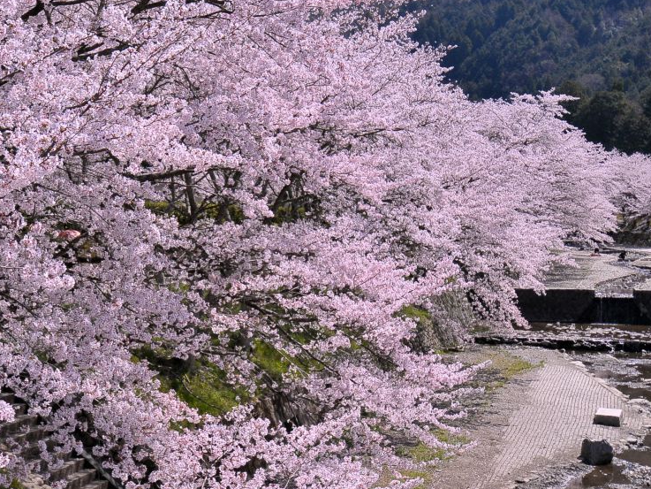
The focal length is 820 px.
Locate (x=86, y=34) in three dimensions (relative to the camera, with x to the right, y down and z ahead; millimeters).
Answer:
(-1580, -1389, 5327)

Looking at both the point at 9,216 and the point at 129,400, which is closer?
the point at 9,216

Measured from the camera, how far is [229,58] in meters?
7.91

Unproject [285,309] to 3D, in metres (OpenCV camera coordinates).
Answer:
(-0.50, 0.82, 10.20)

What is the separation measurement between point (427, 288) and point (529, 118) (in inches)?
1081

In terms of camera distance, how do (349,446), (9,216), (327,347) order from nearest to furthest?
(9,216), (327,347), (349,446)

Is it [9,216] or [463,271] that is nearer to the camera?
[9,216]

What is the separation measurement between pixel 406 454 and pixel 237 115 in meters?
7.02

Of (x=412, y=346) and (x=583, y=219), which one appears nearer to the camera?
(x=412, y=346)

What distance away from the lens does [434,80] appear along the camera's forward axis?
78.0 ft

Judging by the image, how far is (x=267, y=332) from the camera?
36.0ft

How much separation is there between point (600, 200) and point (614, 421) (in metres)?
24.8

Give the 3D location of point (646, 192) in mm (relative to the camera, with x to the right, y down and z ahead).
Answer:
(21496, -3489, 57296)

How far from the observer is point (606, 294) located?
3029cm

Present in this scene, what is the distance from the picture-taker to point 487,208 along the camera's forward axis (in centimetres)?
1876

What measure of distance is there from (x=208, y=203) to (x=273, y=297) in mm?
1796

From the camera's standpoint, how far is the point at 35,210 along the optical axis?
5830mm

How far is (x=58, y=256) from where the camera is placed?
6505mm

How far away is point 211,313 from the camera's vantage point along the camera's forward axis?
28.0ft

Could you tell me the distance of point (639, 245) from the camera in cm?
5881

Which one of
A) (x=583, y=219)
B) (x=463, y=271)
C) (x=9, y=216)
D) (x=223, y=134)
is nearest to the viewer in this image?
(x=9, y=216)

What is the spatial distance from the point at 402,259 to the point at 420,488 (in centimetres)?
421

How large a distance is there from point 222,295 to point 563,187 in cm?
2808
